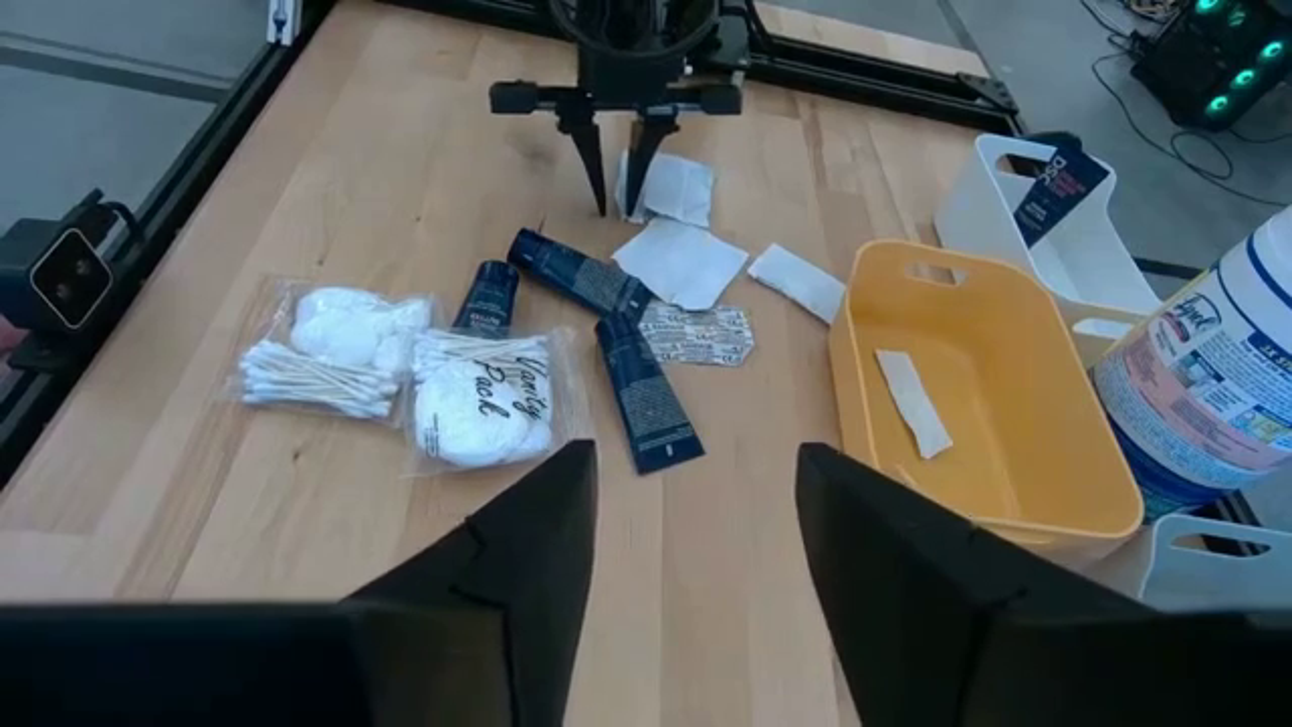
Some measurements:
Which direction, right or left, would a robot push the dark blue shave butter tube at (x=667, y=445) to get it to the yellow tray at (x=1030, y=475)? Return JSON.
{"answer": "right"}
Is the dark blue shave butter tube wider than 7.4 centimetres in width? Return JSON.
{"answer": false}
